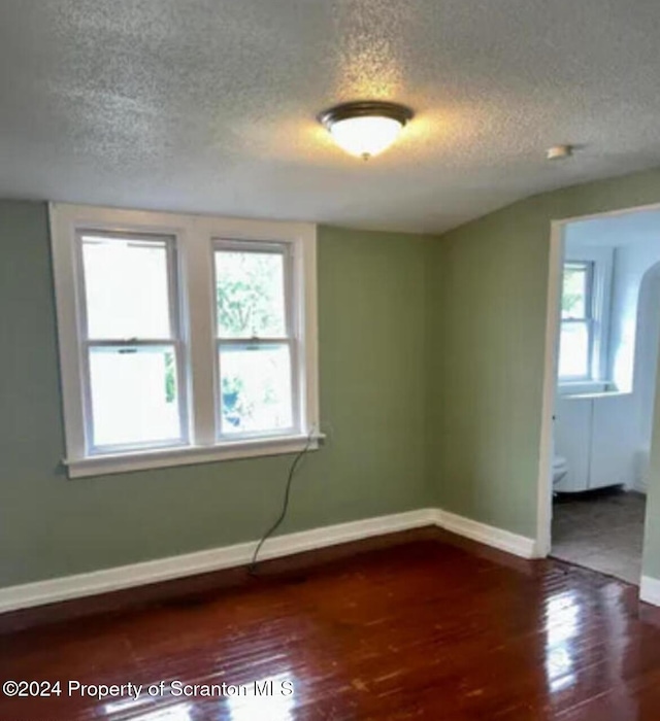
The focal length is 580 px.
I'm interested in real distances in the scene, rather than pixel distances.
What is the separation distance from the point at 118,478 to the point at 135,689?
49.3 inches

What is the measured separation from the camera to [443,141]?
2578 millimetres

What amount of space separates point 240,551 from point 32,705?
1565mm

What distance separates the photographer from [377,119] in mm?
2133

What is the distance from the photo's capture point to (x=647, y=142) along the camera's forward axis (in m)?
2.65

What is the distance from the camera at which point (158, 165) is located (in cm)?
269

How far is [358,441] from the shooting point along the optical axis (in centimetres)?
417

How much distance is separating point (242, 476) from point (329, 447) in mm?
649

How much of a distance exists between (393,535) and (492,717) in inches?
81.6

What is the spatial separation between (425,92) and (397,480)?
298 centimetres

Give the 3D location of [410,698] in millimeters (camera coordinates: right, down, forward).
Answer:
(324, 1355, 2326)

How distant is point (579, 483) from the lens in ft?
16.3

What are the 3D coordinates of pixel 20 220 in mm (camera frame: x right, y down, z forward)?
(-1637, -738, 3072)

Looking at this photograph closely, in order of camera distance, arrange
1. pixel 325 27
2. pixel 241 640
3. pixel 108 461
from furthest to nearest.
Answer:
1. pixel 108 461
2. pixel 241 640
3. pixel 325 27

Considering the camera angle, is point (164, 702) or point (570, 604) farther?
point (570, 604)

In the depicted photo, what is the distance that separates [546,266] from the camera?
12.0ft

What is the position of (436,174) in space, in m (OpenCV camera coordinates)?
(0.57, -0.99, 3.09)

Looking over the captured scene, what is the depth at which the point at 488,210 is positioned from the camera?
391cm

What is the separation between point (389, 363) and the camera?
4.25 meters

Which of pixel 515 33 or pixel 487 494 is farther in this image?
pixel 487 494

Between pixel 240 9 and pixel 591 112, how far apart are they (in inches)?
58.0

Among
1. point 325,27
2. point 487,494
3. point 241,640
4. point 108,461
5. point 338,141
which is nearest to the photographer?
point 325,27
